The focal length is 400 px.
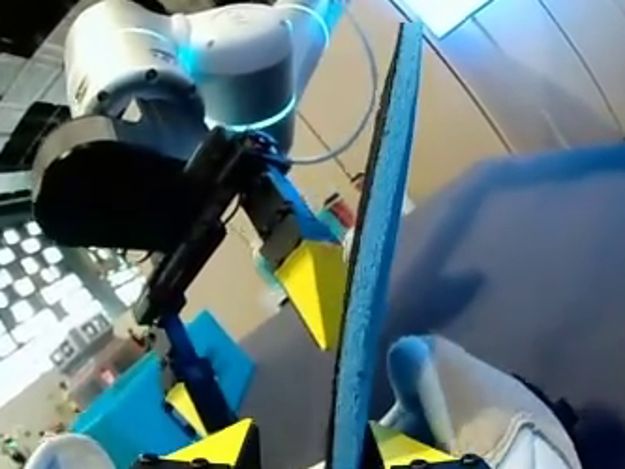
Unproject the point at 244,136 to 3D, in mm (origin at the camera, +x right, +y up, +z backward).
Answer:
(-31, 46, -178)

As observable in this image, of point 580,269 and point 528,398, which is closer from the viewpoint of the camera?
point 528,398

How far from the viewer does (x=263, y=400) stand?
500 mm

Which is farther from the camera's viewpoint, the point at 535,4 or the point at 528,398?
the point at 535,4

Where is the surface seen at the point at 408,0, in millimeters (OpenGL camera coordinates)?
(461, 1154, -1665)

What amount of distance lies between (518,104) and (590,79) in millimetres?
556

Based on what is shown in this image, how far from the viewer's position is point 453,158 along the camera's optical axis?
1.993 m

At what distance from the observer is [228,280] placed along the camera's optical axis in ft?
8.217

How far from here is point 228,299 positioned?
100.00 inches

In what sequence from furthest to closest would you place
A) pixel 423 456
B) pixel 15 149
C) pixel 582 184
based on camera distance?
pixel 15 149
pixel 582 184
pixel 423 456

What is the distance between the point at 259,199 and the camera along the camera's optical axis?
0.170m

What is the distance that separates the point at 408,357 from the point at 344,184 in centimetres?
204.2

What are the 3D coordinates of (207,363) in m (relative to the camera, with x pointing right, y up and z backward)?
(-0.059, -0.071, -0.207)

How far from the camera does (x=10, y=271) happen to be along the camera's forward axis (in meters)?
6.362

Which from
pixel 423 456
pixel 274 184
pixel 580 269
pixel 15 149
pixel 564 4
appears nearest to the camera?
pixel 423 456

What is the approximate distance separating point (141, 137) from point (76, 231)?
5.8 cm

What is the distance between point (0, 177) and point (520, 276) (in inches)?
352.63

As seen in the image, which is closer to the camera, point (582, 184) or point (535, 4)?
point (582, 184)

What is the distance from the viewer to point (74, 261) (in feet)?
23.948

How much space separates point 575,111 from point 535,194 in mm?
1994

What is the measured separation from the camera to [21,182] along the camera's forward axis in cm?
684.8

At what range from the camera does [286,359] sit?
601 mm

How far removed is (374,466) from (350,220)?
1.690 metres
